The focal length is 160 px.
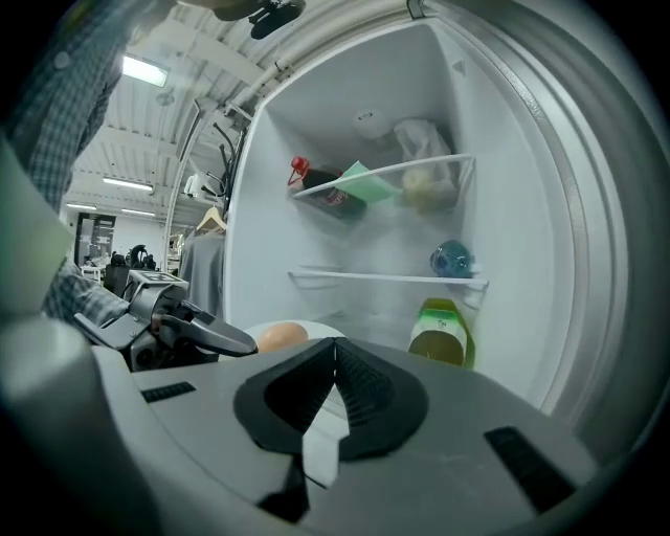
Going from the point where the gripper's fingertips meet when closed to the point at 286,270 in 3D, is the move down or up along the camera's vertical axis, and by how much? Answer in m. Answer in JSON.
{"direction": "up", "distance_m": 0.039}

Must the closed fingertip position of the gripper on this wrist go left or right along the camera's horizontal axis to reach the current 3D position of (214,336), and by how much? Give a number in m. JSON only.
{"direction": "left", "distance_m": 0.111}

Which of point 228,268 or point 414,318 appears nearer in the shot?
point 228,268

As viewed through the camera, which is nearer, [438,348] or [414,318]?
[438,348]

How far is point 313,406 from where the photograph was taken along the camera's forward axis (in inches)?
3.17

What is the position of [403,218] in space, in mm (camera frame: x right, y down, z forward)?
(225, -158, 500)

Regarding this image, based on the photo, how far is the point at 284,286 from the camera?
15.06 inches

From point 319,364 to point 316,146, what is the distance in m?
0.555

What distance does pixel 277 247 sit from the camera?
365 mm

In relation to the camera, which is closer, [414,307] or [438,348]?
[438,348]

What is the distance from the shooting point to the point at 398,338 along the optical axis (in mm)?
467

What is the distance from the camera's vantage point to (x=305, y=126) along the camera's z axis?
1.158 feet

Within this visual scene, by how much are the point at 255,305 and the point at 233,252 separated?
12.0 centimetres

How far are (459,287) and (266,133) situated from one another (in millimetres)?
609

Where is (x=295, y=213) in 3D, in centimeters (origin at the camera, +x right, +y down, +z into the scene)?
(-10.9, -13.9, 40.6)

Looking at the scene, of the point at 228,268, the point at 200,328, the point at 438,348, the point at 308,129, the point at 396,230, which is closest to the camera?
the point at 200,328

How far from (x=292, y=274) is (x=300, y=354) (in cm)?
33.7

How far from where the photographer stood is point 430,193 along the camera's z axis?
326 millimetres

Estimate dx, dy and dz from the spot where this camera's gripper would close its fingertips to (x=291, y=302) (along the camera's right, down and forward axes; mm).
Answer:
(-111, 44, 296)

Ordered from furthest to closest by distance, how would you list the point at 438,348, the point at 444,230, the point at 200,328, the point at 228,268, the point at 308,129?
1. the point at 444,230
2. the point at 308,129
3. the point at 228,268
4. the point at 438,348
5. the point at 200,328

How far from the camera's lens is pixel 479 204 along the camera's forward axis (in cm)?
19.7

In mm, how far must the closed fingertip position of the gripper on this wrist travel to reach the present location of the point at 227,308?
264

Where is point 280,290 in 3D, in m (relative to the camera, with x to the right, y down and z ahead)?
(-0.138, 0.062, 0.372)

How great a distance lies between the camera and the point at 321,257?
508 mm

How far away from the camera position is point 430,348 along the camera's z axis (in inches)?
7.49

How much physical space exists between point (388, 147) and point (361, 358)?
54.8cm

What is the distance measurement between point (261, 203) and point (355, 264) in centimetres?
38.3
